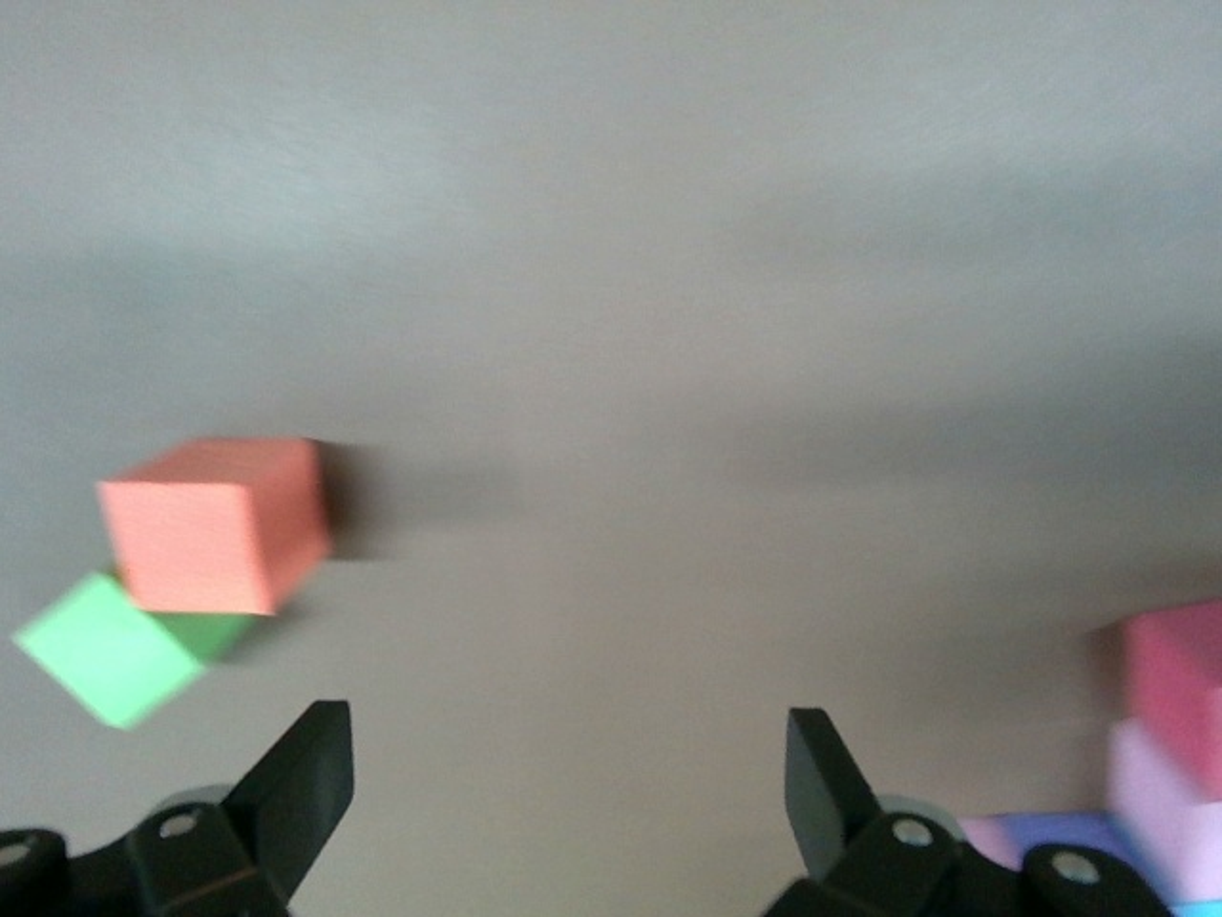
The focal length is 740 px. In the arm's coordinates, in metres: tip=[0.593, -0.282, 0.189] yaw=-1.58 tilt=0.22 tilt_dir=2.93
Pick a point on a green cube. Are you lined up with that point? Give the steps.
Green cube: at (107, 652)
Where the gripper would land: (612, 473)
Gap right in the image ≈ -0.225 m
Gap up in the image ≈ -0.065 m
Image right, in the arm's axes = (cos(yaw), sin(yaw)) = (cos(-1.58), sin(-1.58)) = (-0.009, -1.000)
Image up, in the arm's axes = (-sin(yaw), cos(yaw)) = (1.000, -0.009)
Move = gap right * image right + gap up * image up = -0.225 * (-0.009, -1.000) + (-0.065) * (1.000, -0.009) = (-0.063, 0.226) m
New position = tip + move = (0.593, -0.282) + (-0.063, 0.226) = (0.530, -0.056) m
Distance to move = sqrt((-0.063)^2 + 0.226^2) = 0.235 m
Lined up (within 0.02 m)? 0.235 >= 0.02, so no
